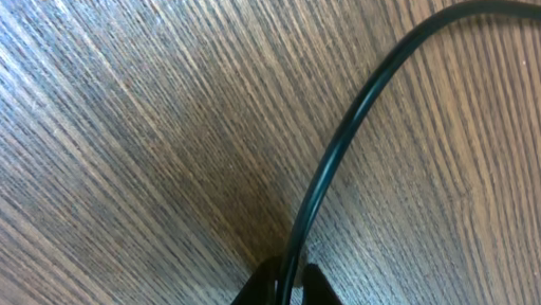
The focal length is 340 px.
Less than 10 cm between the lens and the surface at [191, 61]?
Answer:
Yes.
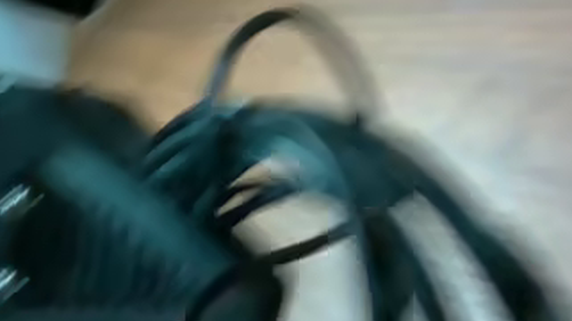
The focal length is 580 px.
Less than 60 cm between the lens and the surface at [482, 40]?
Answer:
Yes.
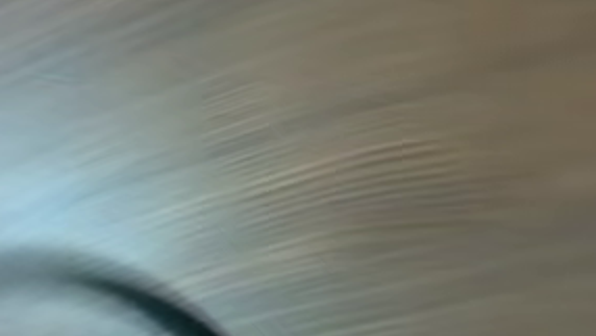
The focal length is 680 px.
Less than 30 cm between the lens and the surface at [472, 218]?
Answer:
Yes.
